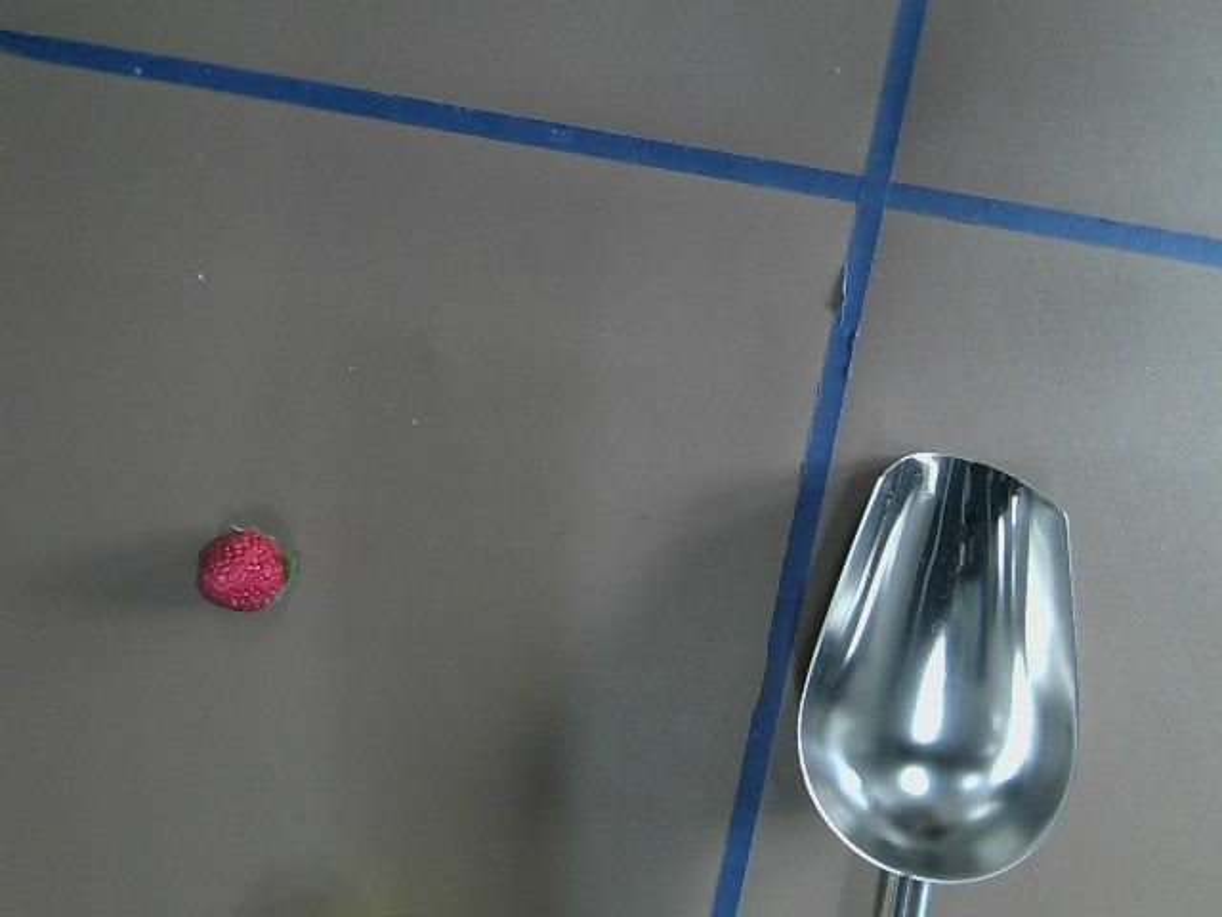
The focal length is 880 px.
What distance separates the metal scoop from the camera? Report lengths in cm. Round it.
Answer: 32
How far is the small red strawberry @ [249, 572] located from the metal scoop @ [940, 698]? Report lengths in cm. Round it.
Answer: 26
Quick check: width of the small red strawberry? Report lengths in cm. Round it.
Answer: 3
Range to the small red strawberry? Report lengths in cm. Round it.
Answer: 33
